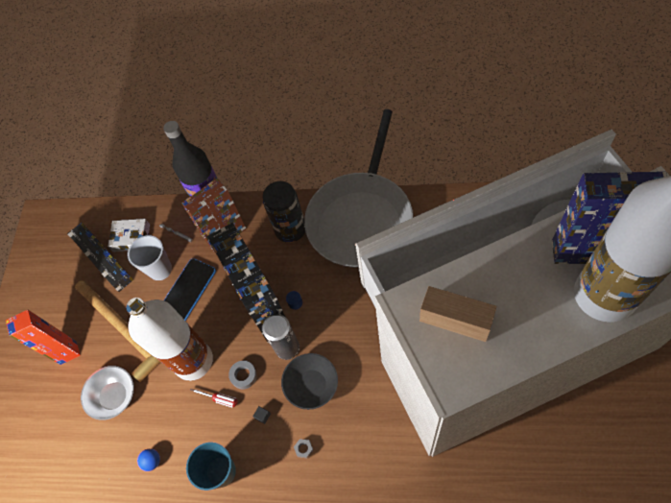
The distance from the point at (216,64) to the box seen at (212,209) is 171 cm.
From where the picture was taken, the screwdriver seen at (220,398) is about 122 cm away.
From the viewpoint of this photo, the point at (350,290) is 132 cm away.
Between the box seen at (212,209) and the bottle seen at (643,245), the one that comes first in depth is the bottle.
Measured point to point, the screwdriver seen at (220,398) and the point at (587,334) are 71 cm apart.
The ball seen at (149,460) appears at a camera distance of 115 cm.
